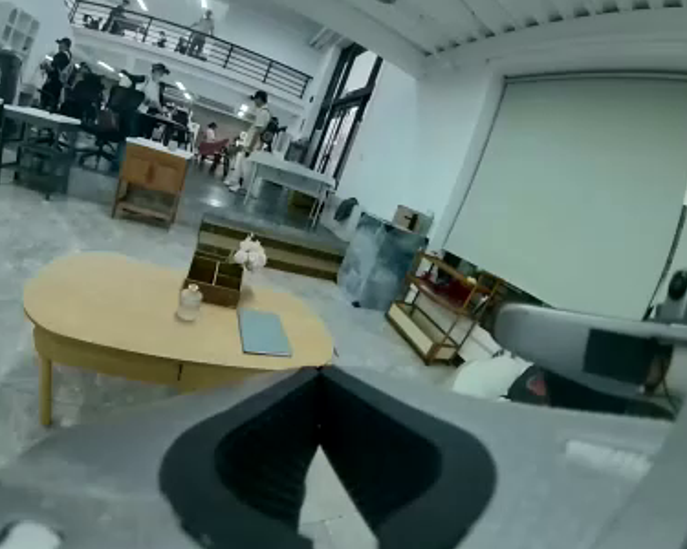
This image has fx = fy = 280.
Question: So how far away from us is the spot at pixel column 523, row 37 in this picture?
a: 157 centimetres
b: 328 centimetres
Answer: a

Question: How far does the camera sit from the jar @ column 189, row 297?
a: 41 centimetres
b: 71 centimetres
c: 124 centimetres
Answer: b

Question: Estimate depth: the spot at pixel column 129, row 86.
a: 394 centimetres
b: 1271 centimetres
c: 707 centimetres
d: 219 centimetres
Answer: d

